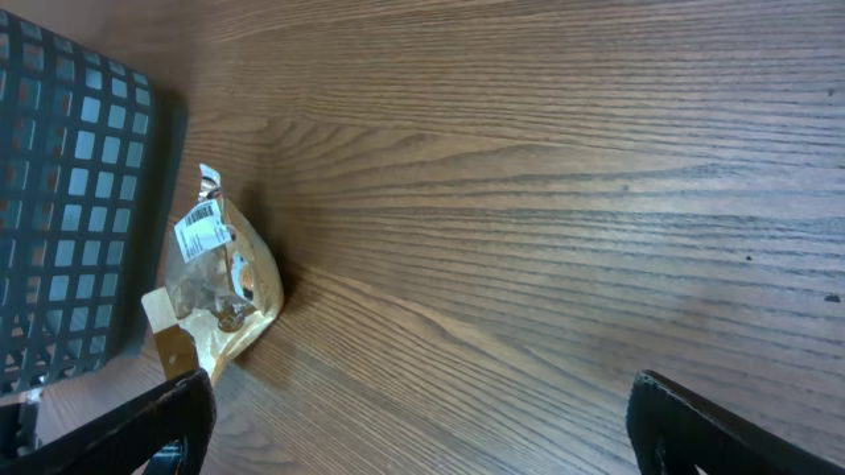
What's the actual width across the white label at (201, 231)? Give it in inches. Approx. 1.6 inches
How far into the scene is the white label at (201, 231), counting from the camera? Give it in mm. Approx. 348 millimetres
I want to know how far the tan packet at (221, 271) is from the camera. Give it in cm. Approx. 34.6 centimetres
